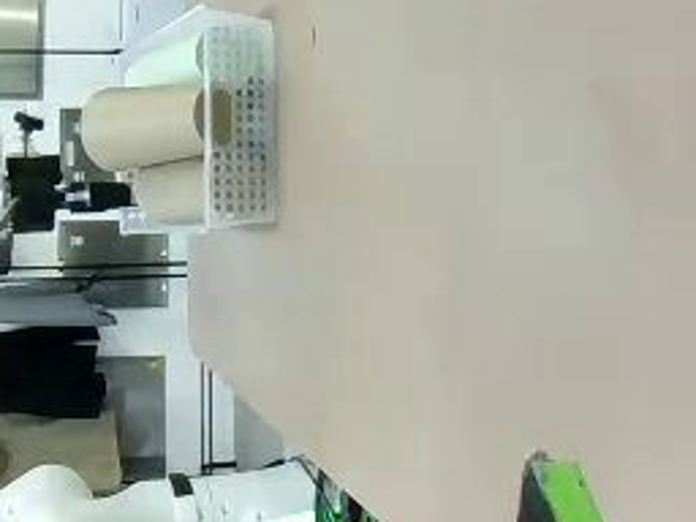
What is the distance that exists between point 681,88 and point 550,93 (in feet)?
0.322

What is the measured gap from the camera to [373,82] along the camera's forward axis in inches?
26.73

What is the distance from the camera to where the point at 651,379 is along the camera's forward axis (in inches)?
15.58

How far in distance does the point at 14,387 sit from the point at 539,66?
155.50 inches

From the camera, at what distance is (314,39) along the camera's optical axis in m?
0.797

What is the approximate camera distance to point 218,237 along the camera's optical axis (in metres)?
1.164

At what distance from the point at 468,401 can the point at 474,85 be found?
0.579 ft

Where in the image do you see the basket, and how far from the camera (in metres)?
[240,161], 0.915 metres

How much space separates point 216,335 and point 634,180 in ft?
2.775

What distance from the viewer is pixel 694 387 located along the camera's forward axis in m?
0.369

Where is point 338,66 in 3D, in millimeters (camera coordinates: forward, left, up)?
(742, 6, 148)

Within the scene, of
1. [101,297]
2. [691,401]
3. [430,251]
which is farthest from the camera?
[101,297]

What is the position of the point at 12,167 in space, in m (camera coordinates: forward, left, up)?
(1.024, 0.364, 0.100)

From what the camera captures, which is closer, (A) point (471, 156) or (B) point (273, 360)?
(A) point (471, 156)

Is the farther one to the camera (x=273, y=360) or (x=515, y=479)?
(x=273, y=360)

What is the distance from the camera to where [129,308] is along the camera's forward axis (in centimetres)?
436.8

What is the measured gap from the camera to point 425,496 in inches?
24.04

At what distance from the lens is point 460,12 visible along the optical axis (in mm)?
547
